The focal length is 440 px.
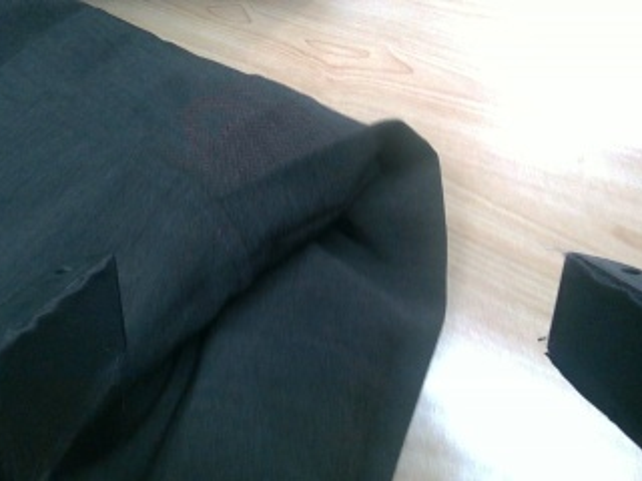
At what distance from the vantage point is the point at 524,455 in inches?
5.79

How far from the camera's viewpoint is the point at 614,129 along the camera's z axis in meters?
0.21

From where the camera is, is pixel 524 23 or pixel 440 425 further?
pixel 524 23

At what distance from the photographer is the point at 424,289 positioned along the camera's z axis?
17.7 cm

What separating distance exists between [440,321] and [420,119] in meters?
0.11

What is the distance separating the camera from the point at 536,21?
0.811ft

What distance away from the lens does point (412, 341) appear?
0.17 meters

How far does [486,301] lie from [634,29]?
0.18 m

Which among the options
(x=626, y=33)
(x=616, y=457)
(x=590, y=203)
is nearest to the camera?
(x=616, y=457)

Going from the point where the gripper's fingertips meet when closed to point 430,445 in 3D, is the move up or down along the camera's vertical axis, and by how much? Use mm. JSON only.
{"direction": "down", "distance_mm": 64}

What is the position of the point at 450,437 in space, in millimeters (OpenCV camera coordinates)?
(44, 67, 151)

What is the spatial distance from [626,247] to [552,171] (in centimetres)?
4.4

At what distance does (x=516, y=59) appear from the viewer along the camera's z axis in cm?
23.8

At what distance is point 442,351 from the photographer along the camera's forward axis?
0.17 metres

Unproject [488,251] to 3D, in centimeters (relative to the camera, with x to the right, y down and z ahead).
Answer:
(6.9, 0.5, 18.4)

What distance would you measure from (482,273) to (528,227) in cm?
3.0

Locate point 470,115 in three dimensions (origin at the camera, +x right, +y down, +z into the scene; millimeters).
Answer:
(74, -62, 220)

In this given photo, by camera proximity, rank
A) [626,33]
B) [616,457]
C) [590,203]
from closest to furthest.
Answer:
1. [616,457]
2. [590,203]
3. [626,33]

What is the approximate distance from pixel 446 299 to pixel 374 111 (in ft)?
0.35

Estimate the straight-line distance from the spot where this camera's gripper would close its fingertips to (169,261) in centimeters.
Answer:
8.8

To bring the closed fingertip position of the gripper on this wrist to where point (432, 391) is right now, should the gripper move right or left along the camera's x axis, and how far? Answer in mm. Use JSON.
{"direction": "right", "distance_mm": 38}

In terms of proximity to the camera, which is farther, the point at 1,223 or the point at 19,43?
the point at 19,43

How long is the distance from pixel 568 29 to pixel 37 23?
319 millimetres

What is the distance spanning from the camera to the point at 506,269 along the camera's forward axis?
0.588ft

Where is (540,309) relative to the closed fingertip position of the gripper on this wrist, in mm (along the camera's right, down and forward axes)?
(81, 20, 58)

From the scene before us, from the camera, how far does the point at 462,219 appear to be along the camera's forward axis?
0.629ft

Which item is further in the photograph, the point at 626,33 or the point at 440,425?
the point at 626,33
